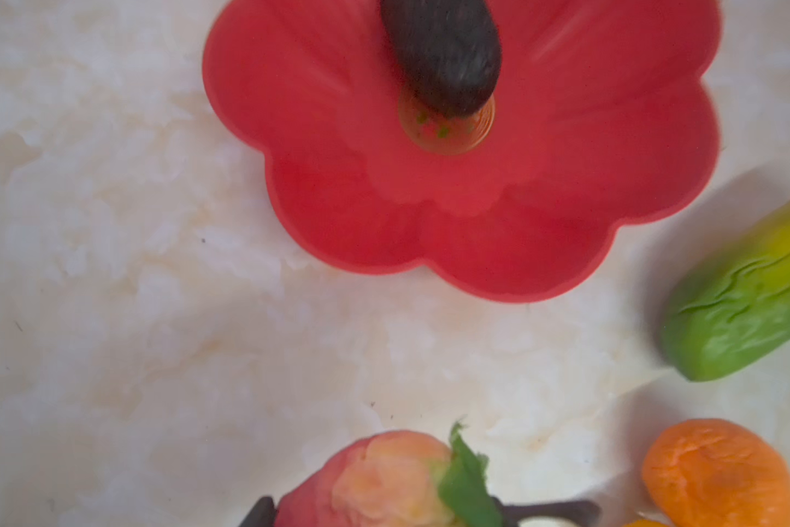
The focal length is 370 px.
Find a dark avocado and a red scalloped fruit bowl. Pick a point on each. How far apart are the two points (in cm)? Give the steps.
Dark avocado: pixel (438, 23), depth: about 18.7 cm
Red scalloped fruit bowl: pixel (595, 154), depth: about 20.4 cm
Difference in the image plane: about 10.6 cm
Depth difference = 20.4 - 18.7 = 1.7 cm
Total distance = sqrt(difference in the image plane^2 + depth difference^2) = sqrt(10.6^2 + 1.7^2) = 10.7 cm
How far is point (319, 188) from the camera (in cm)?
18.4
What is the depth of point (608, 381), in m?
0.199
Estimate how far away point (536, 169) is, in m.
0.219
